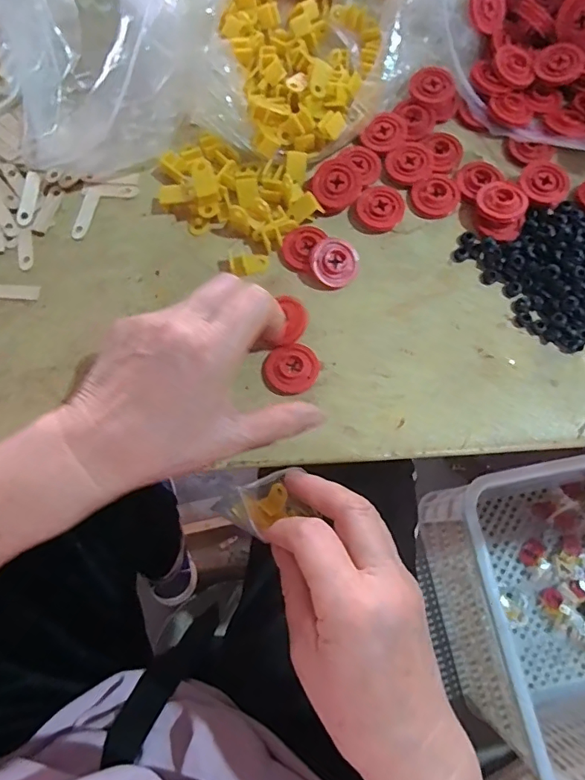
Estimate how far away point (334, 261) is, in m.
0.323
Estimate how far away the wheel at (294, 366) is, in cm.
30.8
